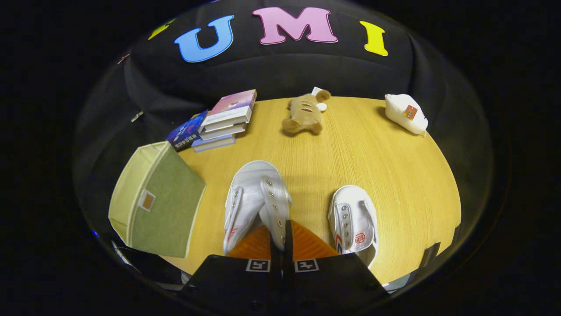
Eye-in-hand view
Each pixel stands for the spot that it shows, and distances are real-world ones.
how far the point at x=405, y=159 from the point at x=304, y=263 roughly 16.5 in
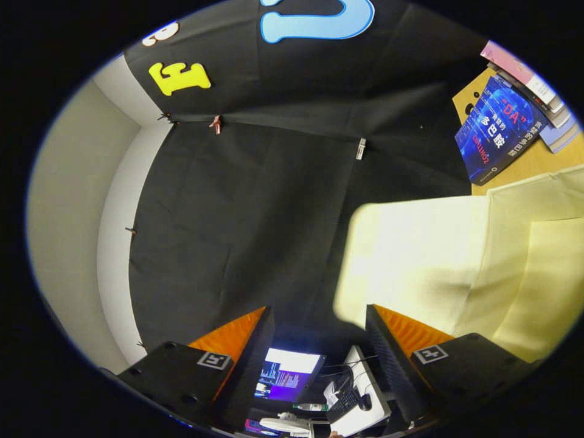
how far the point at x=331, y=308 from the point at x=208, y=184 roughly 32.5 in
